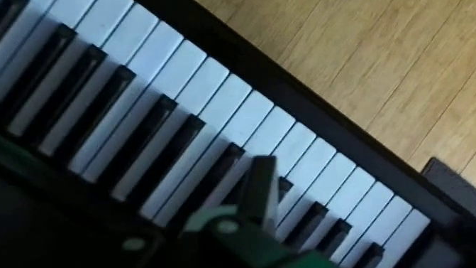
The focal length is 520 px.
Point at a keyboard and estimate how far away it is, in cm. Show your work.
Pixel: (18, 14)
Edge pixels: (98, 192), (210, 14)
Size in pixels = √((210 − 98)² + (192 − 14)²) = 210 px
Physical size ≈ 18.2 cm
Depth = focal length × physical size ÷ size in pixels = 520 × 18.2 ÷ 210 = 45.1 cm
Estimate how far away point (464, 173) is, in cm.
136.9
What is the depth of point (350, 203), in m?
0.479
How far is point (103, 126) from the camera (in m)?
0.436
